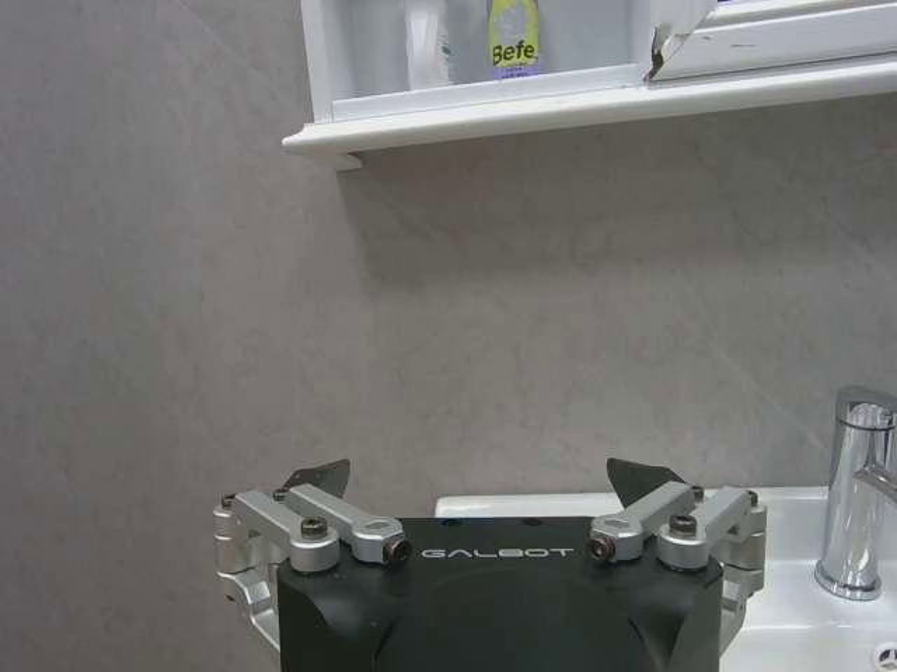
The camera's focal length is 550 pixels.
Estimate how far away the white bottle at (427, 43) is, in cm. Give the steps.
Real size ≈ 3.6 cm
Edge pixels: (406, 45), (448, 43)
Size in the image = √((448 - 406)² + (45 - 43)²) = 42 px
Depth = focal length × real size / size in the image = 550 × 3.6 / 42 = 47.1 cm
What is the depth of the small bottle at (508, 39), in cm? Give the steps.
Real size ≈ 4.2 cm
Edge pixels: (489, 40), (538, 38)
Size in the image = √((538 - 489)² + (40 - 38)²) = 49 px
Depth = focal length × real size / size in the image = 550 × 4.2 / 49 = 47.1 cm
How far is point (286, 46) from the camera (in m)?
0.559
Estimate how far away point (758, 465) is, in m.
0.569
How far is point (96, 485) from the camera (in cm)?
68.3
